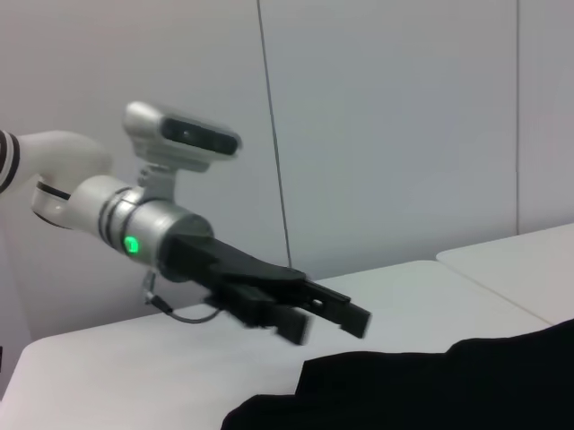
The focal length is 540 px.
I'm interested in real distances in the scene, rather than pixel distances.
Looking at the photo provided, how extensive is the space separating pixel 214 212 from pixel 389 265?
0.306m

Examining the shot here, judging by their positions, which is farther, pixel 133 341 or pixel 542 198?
pixel 542 198

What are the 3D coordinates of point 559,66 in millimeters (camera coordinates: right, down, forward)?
(422, -238, 869)

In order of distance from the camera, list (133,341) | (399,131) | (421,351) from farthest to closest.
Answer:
(399,131)
(133,341)
(421,351)

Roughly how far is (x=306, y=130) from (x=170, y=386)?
42.2 cm

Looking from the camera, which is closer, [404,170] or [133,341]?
[133,341]

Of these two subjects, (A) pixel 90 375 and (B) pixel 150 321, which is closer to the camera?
(A) pixel 90 375

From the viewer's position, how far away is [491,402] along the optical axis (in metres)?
0.482

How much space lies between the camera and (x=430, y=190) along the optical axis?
2.922ft

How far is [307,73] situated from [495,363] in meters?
0.474

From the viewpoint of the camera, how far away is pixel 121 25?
0.736 metres

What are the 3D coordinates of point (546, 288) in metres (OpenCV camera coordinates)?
(0.324, 0.092, 0.699)

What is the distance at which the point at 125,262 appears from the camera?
2.729ft

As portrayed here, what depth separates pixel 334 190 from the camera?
0.860 m

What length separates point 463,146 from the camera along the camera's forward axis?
2.885 ft

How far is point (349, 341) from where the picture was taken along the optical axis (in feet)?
2.060

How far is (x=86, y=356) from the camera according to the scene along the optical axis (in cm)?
67.4

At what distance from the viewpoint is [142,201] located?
47.7 cm

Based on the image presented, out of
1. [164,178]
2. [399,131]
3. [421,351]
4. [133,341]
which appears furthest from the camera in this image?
[399,131]

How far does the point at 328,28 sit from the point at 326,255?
351mm

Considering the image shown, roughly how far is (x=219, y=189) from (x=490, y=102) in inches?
17.62

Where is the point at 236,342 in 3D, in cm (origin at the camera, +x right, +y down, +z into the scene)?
(-6.8, 15.3, 66.1)

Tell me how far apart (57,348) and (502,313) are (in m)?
0.556
